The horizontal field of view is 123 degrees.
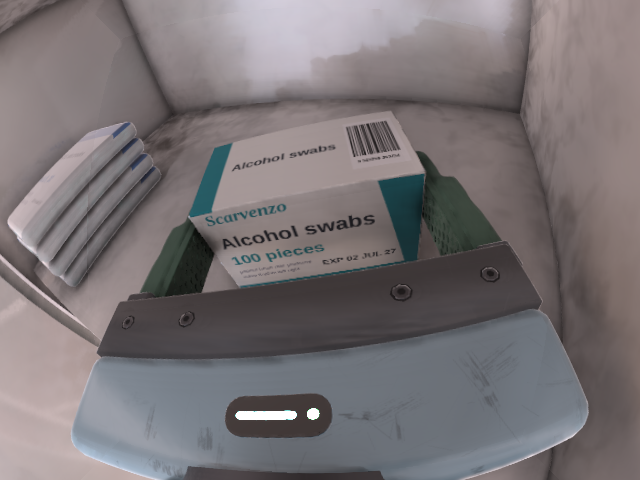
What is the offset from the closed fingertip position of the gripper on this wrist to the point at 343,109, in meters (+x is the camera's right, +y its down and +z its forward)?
(0.031, -0.119, 0.161)

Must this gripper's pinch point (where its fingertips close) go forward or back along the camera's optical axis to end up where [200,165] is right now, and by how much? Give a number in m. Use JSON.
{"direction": "forward", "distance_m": 0.145}

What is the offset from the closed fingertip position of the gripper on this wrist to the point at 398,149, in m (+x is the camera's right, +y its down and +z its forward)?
(0.038, -0.010, -0.033)

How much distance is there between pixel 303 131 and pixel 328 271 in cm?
7.2

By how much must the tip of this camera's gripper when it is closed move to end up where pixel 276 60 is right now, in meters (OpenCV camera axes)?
(-0.048, -0.193, 0.166)

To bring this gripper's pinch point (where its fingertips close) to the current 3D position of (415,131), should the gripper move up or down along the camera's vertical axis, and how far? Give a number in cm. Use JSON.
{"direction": "up", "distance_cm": 7.4}

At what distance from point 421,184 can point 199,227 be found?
0.309 ft

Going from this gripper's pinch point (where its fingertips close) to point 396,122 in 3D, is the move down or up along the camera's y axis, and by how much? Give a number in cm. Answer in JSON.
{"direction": "up", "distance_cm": 2.9}

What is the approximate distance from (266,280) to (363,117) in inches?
3.88

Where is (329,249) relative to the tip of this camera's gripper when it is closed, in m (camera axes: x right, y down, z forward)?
(0.009, 0.032, -0.012)

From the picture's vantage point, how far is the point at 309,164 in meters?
0.122

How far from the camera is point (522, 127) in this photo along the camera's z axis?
0.237m

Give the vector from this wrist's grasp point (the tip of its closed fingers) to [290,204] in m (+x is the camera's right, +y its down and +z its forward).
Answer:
(-0.007, 0.014, -0.035)

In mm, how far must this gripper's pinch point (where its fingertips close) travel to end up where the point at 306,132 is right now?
27

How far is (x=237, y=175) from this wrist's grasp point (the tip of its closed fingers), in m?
0.039

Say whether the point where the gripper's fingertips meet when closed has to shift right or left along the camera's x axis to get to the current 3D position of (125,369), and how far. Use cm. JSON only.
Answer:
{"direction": "left", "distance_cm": 4.1}

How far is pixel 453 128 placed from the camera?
0.251 meters

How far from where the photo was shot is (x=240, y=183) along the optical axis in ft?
0.404

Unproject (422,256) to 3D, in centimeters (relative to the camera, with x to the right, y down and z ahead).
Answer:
(6.1, 1.0, 17.0)

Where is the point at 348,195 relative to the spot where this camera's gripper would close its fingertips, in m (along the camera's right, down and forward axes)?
(0.016, 0.010, -0.037)
